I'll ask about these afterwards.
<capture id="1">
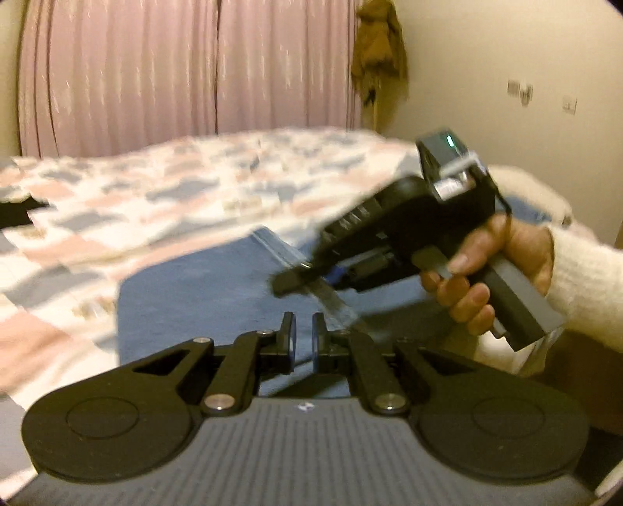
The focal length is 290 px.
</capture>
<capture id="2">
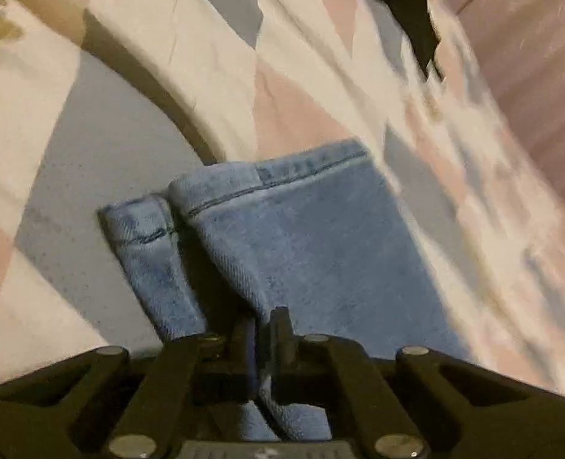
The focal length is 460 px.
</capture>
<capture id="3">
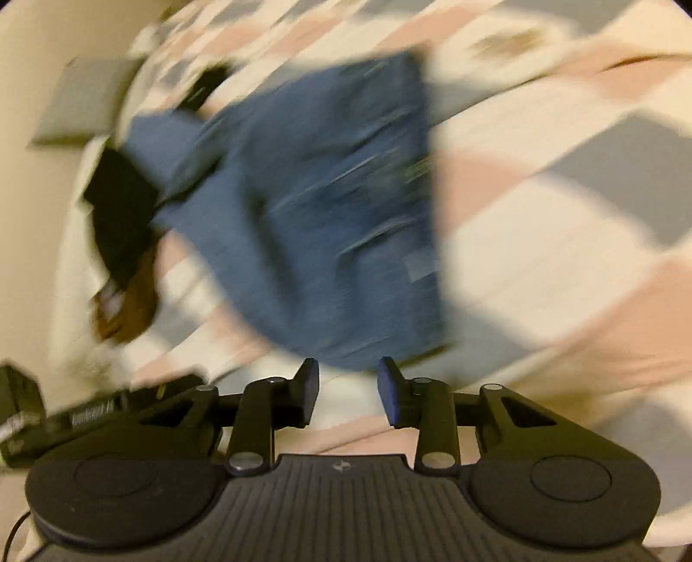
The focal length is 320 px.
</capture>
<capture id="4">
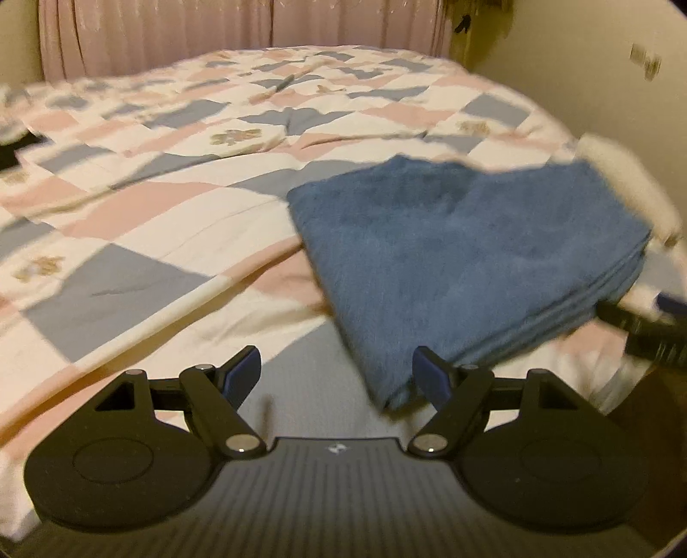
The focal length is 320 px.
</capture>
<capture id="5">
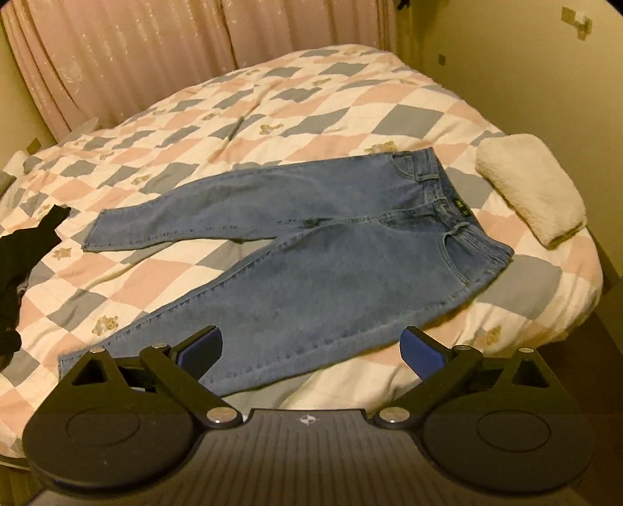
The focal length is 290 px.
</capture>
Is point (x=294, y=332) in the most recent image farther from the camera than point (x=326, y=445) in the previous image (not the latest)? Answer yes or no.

yes

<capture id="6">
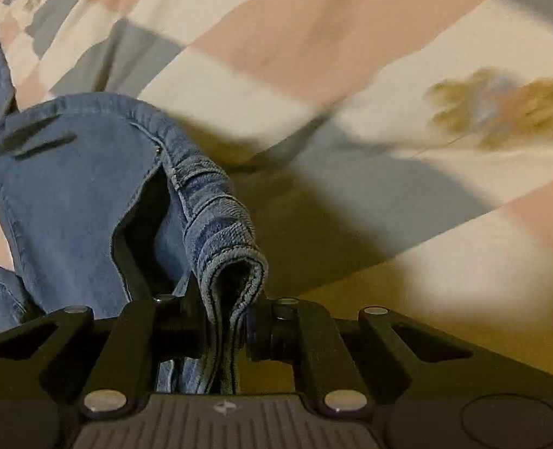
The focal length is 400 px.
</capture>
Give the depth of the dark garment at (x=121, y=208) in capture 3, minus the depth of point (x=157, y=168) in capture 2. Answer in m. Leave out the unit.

0.335

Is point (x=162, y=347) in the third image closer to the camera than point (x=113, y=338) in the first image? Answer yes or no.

no

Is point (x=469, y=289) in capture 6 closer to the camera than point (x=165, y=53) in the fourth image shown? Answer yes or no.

yes

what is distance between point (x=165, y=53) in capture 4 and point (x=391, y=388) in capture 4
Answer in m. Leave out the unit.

2.045

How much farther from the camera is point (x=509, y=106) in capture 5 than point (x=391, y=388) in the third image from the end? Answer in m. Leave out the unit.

1.109

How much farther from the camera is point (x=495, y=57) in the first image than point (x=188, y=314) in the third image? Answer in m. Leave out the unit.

0.736

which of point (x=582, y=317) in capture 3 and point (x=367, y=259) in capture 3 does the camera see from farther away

point (x=367, y=259) in capture 3

